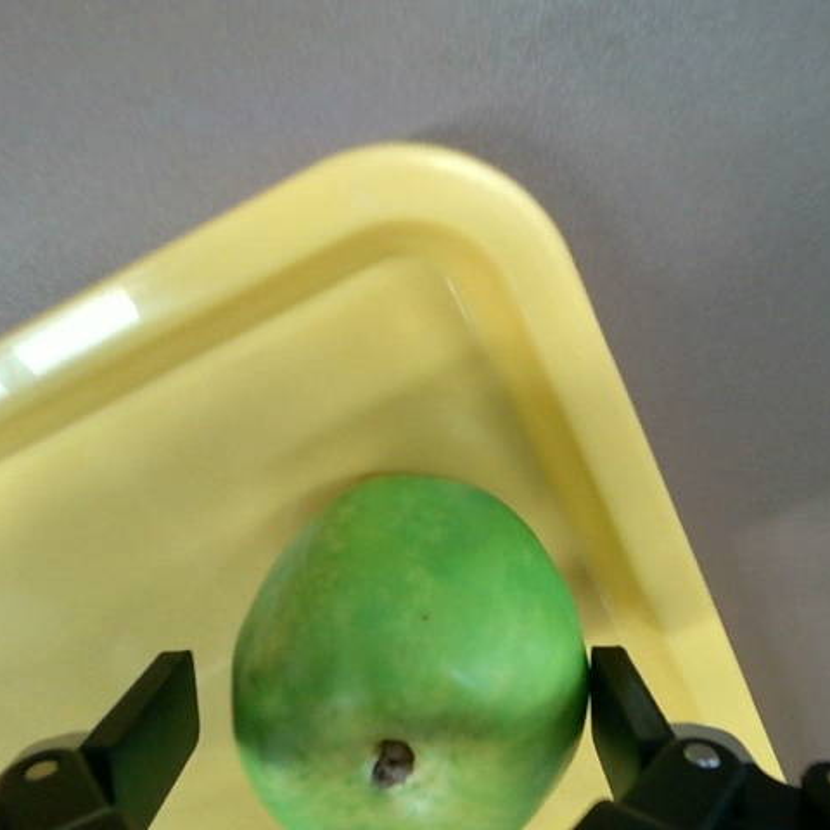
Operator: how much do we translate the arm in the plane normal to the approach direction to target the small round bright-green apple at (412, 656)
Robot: 0.2 inches right, 0.8 inches up
